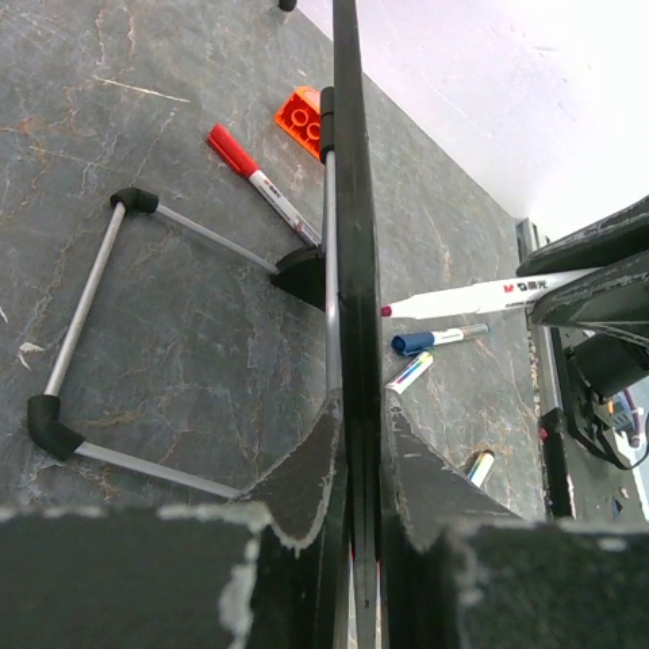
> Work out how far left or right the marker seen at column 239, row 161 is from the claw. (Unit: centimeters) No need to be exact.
Around 9 cm to the left.
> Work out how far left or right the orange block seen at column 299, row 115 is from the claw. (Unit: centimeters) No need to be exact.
Around 6 cm to the left.
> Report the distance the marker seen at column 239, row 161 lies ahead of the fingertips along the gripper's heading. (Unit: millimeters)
Approximately 257 mm.
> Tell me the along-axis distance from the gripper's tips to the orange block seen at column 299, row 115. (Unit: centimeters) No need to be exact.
Looks like 36 cm.
